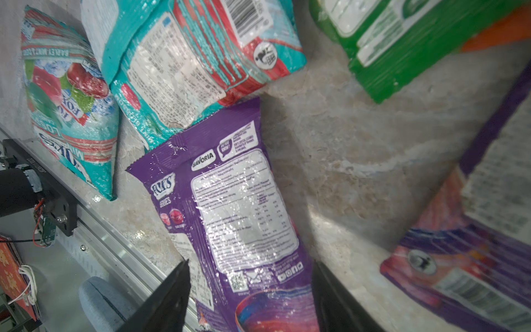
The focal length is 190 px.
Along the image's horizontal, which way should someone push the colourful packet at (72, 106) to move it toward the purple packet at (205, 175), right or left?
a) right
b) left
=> a
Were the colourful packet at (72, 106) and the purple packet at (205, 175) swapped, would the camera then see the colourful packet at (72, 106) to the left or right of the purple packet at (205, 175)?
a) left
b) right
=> b
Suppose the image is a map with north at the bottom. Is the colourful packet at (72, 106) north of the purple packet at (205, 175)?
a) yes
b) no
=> b
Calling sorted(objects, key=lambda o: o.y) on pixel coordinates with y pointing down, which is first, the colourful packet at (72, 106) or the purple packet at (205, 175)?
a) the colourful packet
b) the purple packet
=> a
